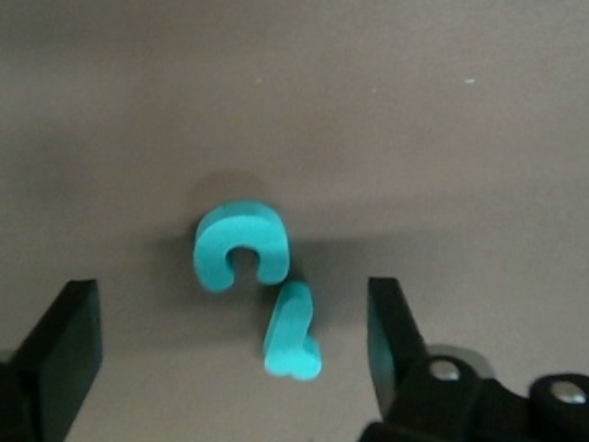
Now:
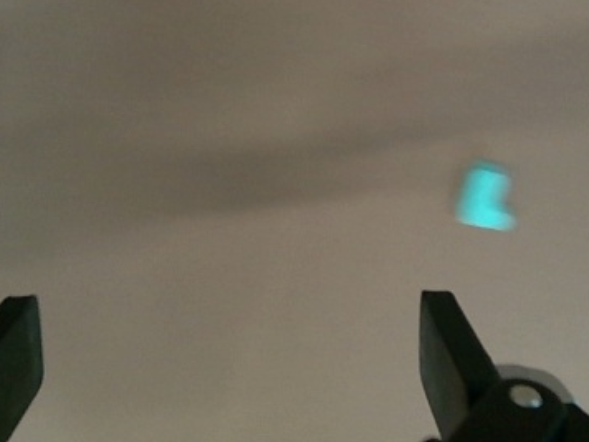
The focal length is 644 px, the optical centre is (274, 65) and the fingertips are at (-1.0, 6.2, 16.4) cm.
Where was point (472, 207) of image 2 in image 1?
[279, 348]
